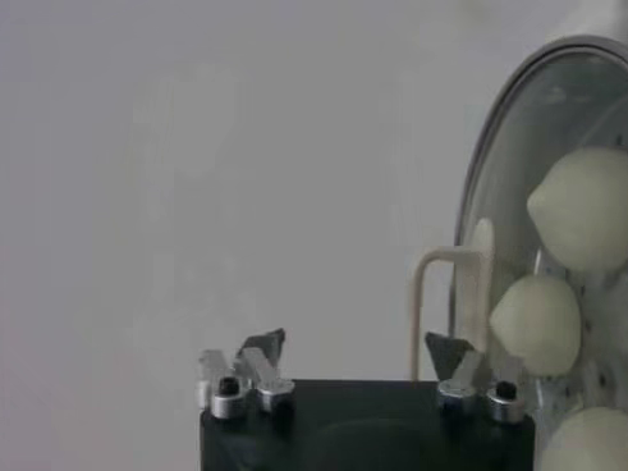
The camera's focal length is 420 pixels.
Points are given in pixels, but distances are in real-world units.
A straight line from the point at (393, 169) to the point at (159, 438) would be 50.2 centimetres long.
The camera sees the point at (271, 46) at a depth of 59.4 centimetres.
The point at (620, 132) lies at roughly 24.9 centimetres from the camera.
A straight line from the point at (271, 46) to the point at (239, 146) would be 14.7 centimetres long.
The camera sees the point at (143, 196) at a depth of 60.6 centimetres.
In camera coordinates, the point at (159, 438) has a depth of 60.5 centimetres.
